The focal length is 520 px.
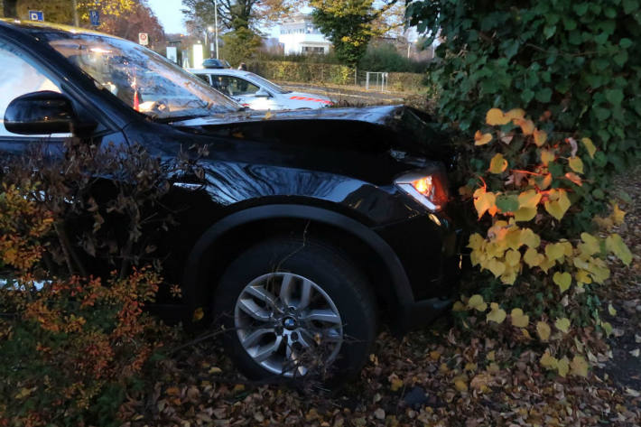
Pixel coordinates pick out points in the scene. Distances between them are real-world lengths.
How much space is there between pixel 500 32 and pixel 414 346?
1864 mm

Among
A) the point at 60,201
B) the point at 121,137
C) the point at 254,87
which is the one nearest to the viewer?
the point at 60,201

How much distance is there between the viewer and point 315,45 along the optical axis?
77.7m

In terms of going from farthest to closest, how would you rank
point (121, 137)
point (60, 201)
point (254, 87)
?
1. point (254, 87)
2. point (121, 137)
3. point (60, 201)

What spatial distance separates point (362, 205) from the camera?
246cm

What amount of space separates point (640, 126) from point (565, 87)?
1.46 feet

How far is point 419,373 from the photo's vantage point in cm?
296

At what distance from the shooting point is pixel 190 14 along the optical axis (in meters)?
55.0

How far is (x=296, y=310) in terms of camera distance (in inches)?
103

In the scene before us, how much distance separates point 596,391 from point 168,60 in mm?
3807

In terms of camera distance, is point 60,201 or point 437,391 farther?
point 437,391

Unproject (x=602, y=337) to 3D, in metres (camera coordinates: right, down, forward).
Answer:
(1.72, 0.75, 3.18)

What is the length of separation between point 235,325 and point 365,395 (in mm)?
797

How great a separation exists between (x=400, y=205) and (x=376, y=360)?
1041 mm

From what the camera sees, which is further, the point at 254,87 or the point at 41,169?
the point at 254,87

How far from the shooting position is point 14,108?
2.61 meters

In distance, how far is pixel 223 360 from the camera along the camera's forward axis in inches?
121

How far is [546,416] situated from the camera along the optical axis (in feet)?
8.59

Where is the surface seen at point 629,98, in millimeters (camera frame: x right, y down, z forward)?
(1519, -563, 2562)

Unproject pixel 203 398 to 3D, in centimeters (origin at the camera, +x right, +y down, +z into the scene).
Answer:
(-61, 97, 274)

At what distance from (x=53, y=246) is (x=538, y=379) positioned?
2.62 meters

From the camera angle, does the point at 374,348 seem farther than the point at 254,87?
No

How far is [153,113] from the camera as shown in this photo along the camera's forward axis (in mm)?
2994
